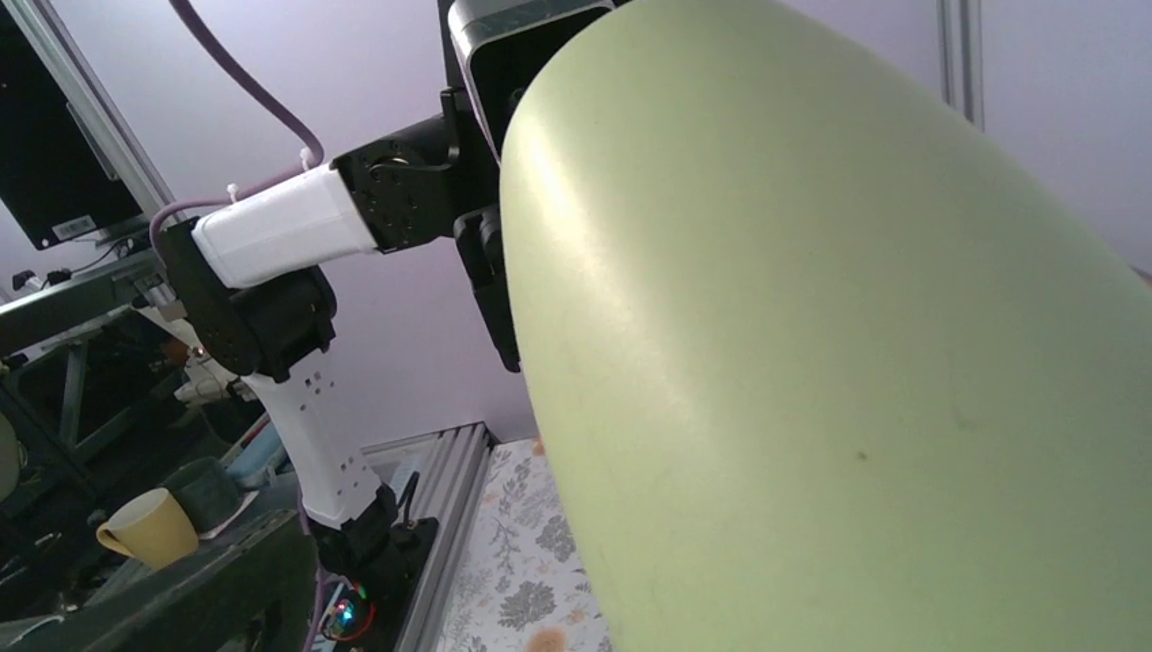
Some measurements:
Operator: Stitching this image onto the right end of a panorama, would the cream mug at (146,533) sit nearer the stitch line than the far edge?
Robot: yes
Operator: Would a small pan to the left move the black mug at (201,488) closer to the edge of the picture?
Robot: no
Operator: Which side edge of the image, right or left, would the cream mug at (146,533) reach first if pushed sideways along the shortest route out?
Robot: left
